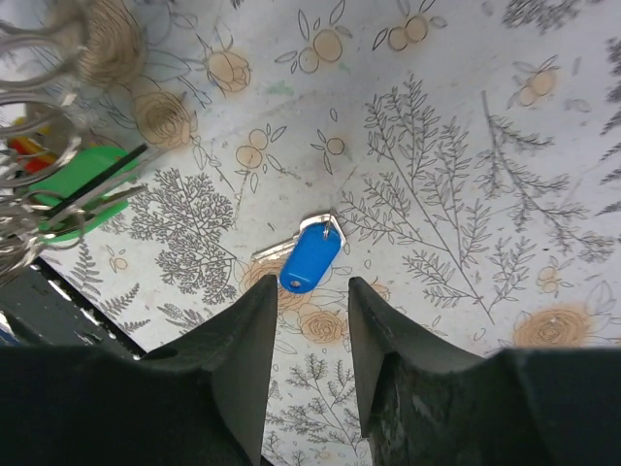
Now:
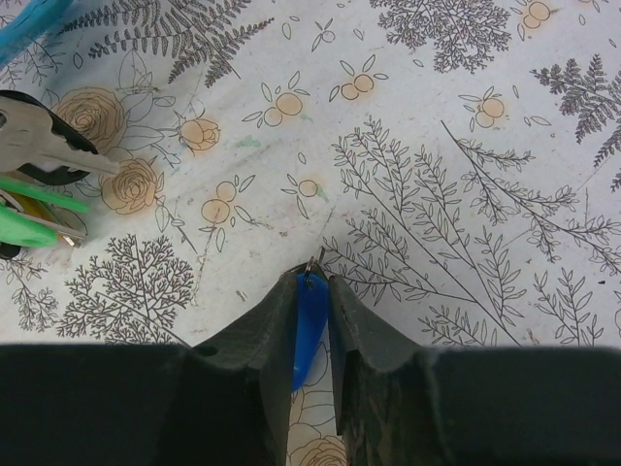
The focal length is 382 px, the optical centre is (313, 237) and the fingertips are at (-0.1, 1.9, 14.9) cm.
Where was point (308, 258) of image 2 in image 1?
[328, 206]
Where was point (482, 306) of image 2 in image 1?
[451, 254]
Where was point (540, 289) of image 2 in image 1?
[499, 248]
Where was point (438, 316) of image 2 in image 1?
[417, 256]
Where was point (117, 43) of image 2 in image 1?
out of view
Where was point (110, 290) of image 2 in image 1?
[164, 211]
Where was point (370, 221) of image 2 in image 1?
[384, 183]
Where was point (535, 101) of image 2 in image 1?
[589, 81]
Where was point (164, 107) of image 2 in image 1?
[185, 29]
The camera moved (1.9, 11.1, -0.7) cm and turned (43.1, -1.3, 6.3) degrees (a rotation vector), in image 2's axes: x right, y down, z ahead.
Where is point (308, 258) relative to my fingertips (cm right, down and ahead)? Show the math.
Match in image 1: (328, 206)
Lens distortion: small
With the camera's turn undone = (328, 206) rotated by (-43.1, 1.3, -6.3) degrees = (357, 537)
Shift in y = 537 − 258 = 279 px
Pixels from centre = 537 − 237 = 300 px
Depth = (focal length × move down − pixels from centre × move ahead) / shift = (382 × 11.1 − 300 × (-0.7)) / 279 = (4240.2 − (-210)) / 279 = 4450.2 / 279 = 16.0 cm
Right of the camera = (x − centre x) × depth / focal length = (308 − 313) × 16.0 / 382 = -0.2 cm
Down from the camera = (y − centre y) × depth / focal length = (258 − 237) × 16.0 / 382 = 0.9 cm
From the fingertips = (right, down, depth) − fingertips = (-0.2, 0.9, 16.0) − (-0.1, 1.9, 14.9) = (-0.1, -1.0, 1.1) cm
Would the fingertips close on that exact spot? maybe
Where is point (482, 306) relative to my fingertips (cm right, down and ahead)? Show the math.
Match in image 1: (451, 254)
Lens distortion: small
With the camera's turn undone = (451, 254) rotated by (-43.1, 1.3, -6.3) degrees = (542, 601)
Shift in y = 601 − 306 = 295 px
Pixels from centre = 601 − 237 = 364 px
Depth = (focal length × move down − pixels from centre × move ahead) / shift = (382 × 11.1 − 364 × (-0.7)) / 295 = (4240.2 − (-254.8)) / 295 = 4495 / 295 = 15.2 cm
Right of the camera = (x − centre x) × depth / focal length = (482 − 313) × 15.2 / 382 = 6.7 cm
Down from the camera = (y − centre y) × depth / focal length = (306 − 237) × 15.2 / 382 = 2.7 cm
From the fingertips = (right, down, depth) − fingertips = (6.7, 2.7, 15.2) − (-0.1, 1.9, 14.9) = (6.8, 0.8, 0.3) cm
Would the fingertips close on that exact spot? no
